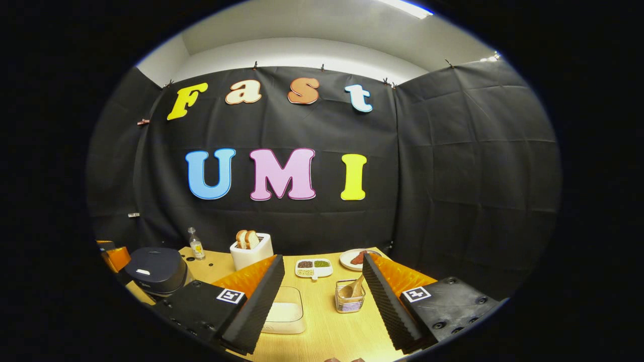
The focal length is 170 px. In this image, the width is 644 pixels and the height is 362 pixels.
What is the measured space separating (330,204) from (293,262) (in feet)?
1.41

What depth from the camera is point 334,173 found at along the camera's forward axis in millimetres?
952

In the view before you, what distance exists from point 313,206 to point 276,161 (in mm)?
350

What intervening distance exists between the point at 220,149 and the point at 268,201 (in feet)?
1.43

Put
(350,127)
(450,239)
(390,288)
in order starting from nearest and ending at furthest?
(390,288) < (450,239) < (350,127)

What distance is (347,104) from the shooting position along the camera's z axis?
1014 mm

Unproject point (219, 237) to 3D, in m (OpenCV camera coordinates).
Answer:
(-0.596, 0.337, 0.744)

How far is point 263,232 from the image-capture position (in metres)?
0.82

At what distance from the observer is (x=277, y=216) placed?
845 mm

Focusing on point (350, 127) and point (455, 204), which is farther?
point (350, 127)

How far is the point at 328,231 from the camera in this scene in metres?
0.93

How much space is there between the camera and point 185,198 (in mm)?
681

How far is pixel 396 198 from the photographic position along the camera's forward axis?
1.11 metres

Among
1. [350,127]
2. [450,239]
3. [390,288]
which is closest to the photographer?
[390,288]

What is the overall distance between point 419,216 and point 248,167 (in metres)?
1.11

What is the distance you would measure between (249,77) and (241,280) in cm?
117.6

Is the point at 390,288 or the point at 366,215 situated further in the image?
the point at 366,215

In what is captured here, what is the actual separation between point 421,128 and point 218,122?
4.479 feet

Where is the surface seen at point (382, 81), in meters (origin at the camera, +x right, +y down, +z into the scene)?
(0.584, -1.171, 1.192)

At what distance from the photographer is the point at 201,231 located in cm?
70.5

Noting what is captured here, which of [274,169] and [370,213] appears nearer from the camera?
[274,169]

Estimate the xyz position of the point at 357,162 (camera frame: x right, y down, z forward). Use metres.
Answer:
(0.225, -0.171, 1.011)

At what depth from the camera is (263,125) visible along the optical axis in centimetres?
80.5
